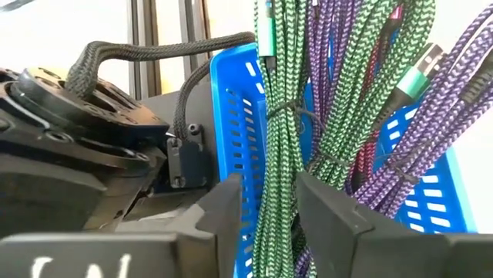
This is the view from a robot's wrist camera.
<question>Ignoring left-right and up-down, how far ahead of the fingers along the gripper's pointing direction is the basket at x=432, y=213? Use a full sentence.</question>
<answer>The axial distance from the jaws to the basket at x=432, y=213 is 0.016 meters.</answer>
<question>distance left right from fingers to the basket at x=432, y=213? Use a full sentence.</question>
<answer>The left-right offset of the basket at x=432, y=213 with respect to the end effector is 0.089 meters right.</answer>
<question>Robot, how far up or down in your own frame do you need to shift to line up with the basket at x=432, y=213? Use a full sentence.</question>
<answer>In the wrist view, the vertical jog that puts the tool tip in line with the basket at x=432, y=213 is 0.027 meters down.</answer>
